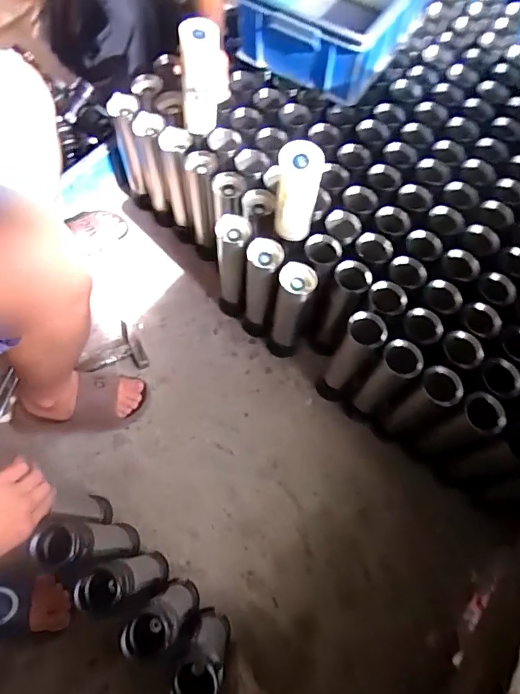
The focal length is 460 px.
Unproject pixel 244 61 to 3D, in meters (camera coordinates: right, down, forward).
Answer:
(-0.035, -0.642, 1.019)

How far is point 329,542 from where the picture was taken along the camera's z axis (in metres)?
0.90

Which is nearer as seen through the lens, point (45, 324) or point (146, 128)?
point (45, 324)

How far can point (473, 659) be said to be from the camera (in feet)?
2.38

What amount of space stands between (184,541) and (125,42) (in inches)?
43.34

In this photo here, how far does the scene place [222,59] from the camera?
829 mm

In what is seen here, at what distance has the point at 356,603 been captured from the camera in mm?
860

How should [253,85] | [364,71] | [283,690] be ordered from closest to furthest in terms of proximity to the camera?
[283,690], [364,71], [253,85]

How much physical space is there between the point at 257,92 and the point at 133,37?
0.31 m

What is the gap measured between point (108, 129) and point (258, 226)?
53.8cm

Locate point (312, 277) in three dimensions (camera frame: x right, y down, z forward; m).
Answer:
(0.095, -0.124, 0.818)

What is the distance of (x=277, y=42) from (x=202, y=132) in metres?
0.26

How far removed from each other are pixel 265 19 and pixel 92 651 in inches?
49.89

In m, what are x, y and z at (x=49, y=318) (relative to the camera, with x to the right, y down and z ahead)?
(-0.300, -0.040, 0.652)

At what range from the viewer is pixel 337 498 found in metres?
0.93

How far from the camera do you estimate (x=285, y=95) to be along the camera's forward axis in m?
1.02

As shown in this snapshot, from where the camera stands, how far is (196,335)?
1.08 m

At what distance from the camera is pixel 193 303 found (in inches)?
43.88

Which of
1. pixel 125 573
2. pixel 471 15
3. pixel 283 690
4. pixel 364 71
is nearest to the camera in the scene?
pixel 125 573

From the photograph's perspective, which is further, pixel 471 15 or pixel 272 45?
pixel 471 15

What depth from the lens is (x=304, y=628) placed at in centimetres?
84.3

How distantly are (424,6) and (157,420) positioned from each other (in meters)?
1.23

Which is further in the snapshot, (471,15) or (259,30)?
(471,15)
